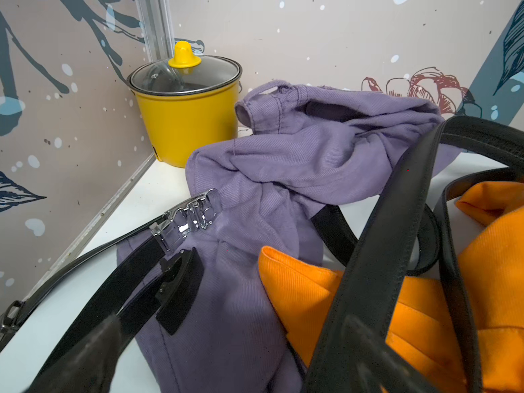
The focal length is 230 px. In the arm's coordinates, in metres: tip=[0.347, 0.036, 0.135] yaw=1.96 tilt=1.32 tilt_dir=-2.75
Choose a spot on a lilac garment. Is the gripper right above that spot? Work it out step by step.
Lilac garment: pixel (292, 156)
Where the gripper would land: (231, 388)
Offset right in the image ≈ 0.069 m
Offset up in the image ≈ 0.178 m
Image right, in the arm's axes = (cos(yaw), sin(yaw)) = (cos(1.96), sin(1.96)) = (-0.379, 0.925)
Image up, in the arm's axes = (-sin(yaw), cos(yaw)) = (-0.925, -0.379)
Move = offset right × image right + offset up × image up = 0.069 × (-0.379, 0.925) + 0.178 × (-0.925, -0.379) = (-0.191, -0.004) m
Goal = tip + move = (0.347, 0.036) + (-0.191, -0.004) = (0.156, 0.032) m
Length of the move = √((-0.191)² + (-0.004)²) = 0.191 m
Lined up (within 0.02 m)? 0.191 ≥ 0.02, so no
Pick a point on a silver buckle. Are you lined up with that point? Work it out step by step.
Silver buckle: pixel (187, 216)
Where the gripper would land: (231, 388)
Offset right in the image ≈ -0.047 m
Offset up in the image ≈ 0.138 m
Image right, in the arm's axes = (cos(yaw), sin(yaw)) = (cos(1.96), sin(1.96)) = (-0.379, 0.925)
Image up, in the arm's axes = (-sin(yaw), cos(yaw)) = (-0.925, -0.379)
Move = offset right × image right + offset up × image up = -0.047 × (-0.379, 0.925) + 0.138 × (-0.925, -0.379) = (-0.110, -0.096) m
Goal = tip + move = (0.347, 0.036) + (-0.110, -0.096) = (0.237, -0.060) m
Length of the move = √((-0.110)² + (-0.096)²) = 0.146 m
Lined up (within 0.02 m)? 0.146 ≥ 0.02, so no
